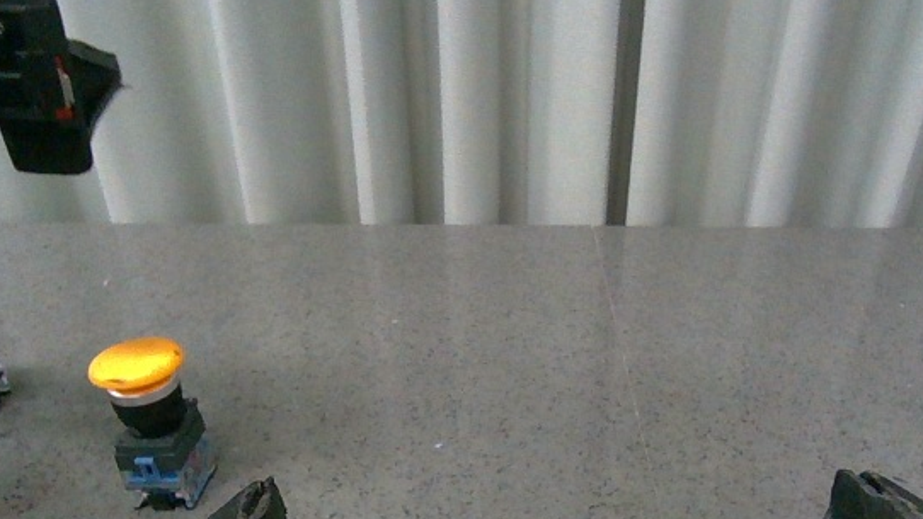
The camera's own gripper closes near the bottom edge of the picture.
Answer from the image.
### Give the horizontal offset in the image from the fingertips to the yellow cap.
left by 15.9 centimetres

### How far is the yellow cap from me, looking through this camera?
29.2 centimetres

